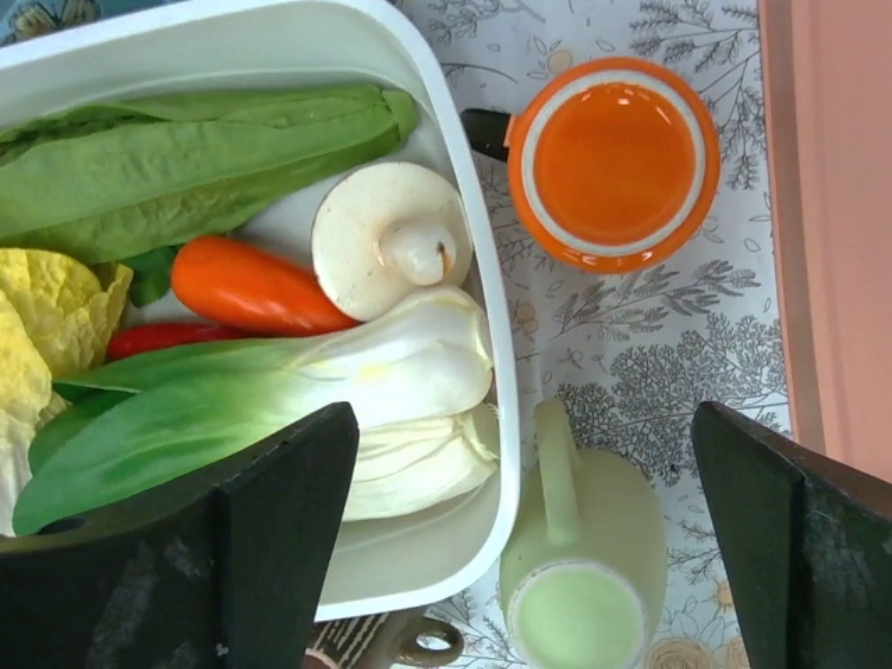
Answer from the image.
Query: Which of the pale green mug near [584, 558] or the orange mug near [609, 145] leaves more empty space between itself and the bottom of the image?
Result: the orange mug
Query: If the image is covered over from the top downward, is the pale green mug near [584, 558] hidden before the orange mug near [609, 145]?
Result: no
